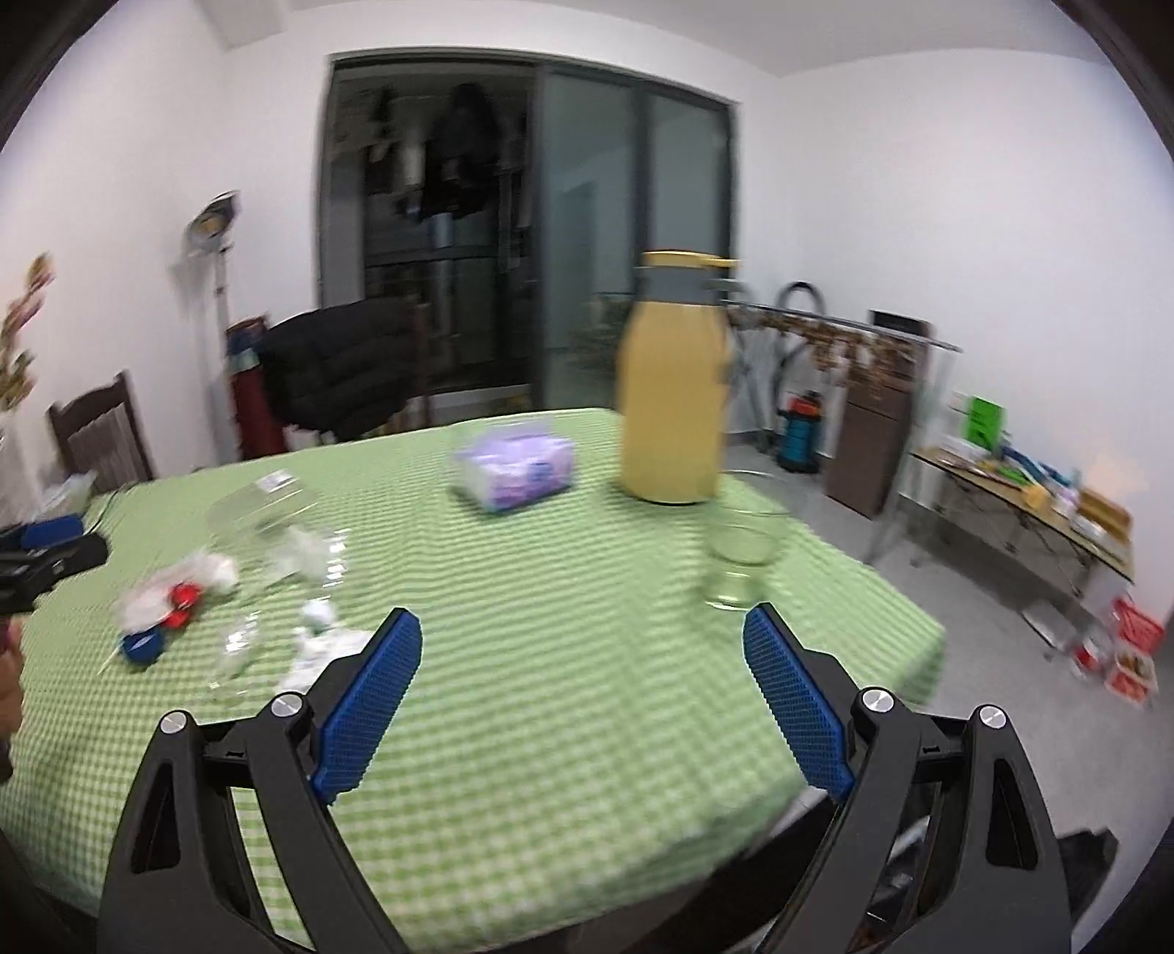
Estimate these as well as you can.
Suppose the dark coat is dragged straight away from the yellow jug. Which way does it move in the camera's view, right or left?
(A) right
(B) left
(B) left

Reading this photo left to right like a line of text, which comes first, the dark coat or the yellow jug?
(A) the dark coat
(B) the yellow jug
(A) the dark coat

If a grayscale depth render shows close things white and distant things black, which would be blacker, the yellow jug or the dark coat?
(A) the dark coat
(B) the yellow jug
(A) the dark coat

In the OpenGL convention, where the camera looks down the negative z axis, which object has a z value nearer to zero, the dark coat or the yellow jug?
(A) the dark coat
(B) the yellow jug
(B) the yellow jug

